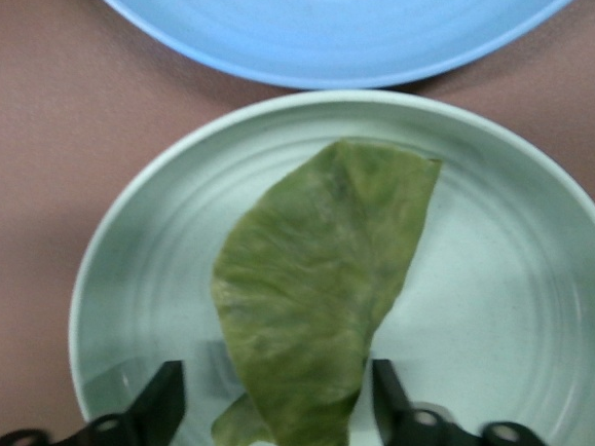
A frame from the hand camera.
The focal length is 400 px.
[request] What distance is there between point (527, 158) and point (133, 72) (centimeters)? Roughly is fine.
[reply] Roughly 13 cm.
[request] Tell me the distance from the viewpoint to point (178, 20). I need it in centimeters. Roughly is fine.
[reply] 12 cm or so.
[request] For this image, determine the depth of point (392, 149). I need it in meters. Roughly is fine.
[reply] Maybe 0.12 m.
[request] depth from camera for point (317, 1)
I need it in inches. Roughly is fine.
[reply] 5 in or so.
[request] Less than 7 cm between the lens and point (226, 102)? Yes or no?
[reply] No
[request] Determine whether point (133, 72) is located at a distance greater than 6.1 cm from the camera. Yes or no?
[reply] Yes
